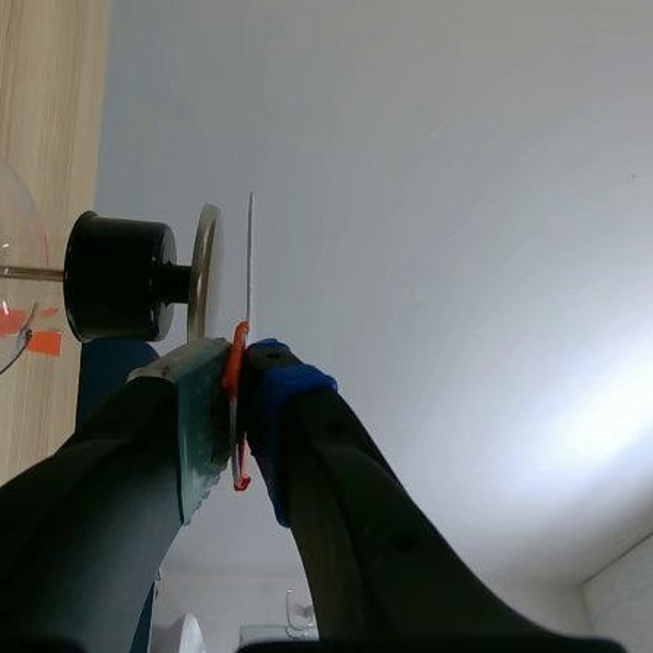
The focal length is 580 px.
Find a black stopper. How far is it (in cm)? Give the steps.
Pixel: (124, 281)
Edges: (126, 219), (126, 338)
Apparent span = 338 − 219 = 119 px
Actual span ≈ 3.5 cm
Depth = focal length × actual span / apparent span = 580 × 3.5 / 119 = 17.1 cm
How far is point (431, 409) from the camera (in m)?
1.653
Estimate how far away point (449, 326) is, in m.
1.387
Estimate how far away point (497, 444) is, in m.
1.801
